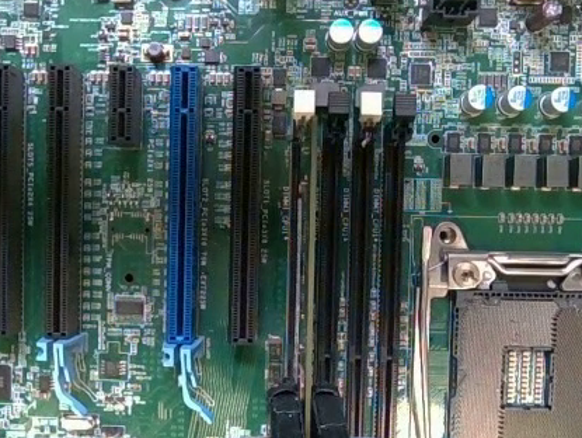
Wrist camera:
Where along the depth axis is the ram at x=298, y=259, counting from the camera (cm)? 18.7 centimeters
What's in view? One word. Motherboard
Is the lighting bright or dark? Bright
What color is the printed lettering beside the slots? White
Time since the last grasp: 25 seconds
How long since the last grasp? 25 seconds
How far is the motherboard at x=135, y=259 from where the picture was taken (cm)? 18.6 centimeters
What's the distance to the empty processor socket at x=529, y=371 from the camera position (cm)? 18.7 centimeters
